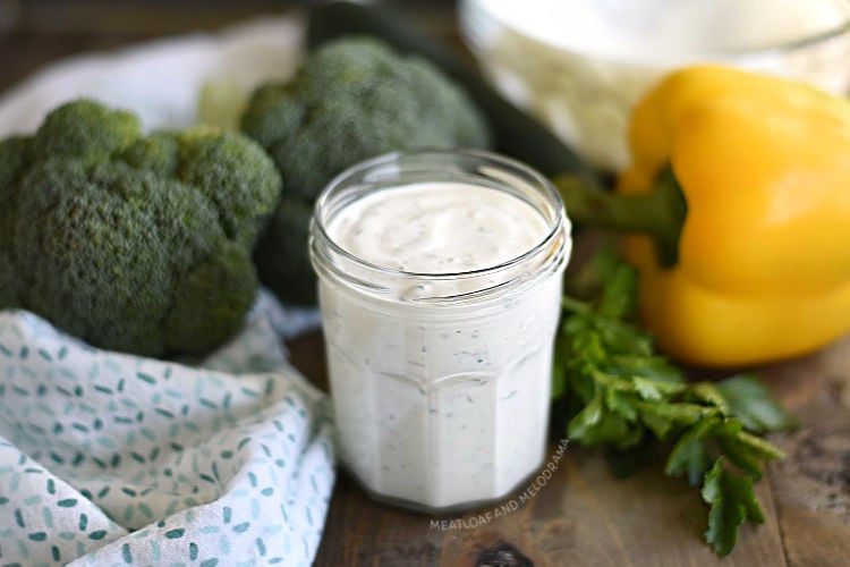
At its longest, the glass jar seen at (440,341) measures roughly 110 mm.
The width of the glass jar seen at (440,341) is 70 mm.
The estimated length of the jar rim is 80 mm.
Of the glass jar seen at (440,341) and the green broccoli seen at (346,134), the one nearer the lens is the glass jar.
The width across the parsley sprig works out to 48 mm.
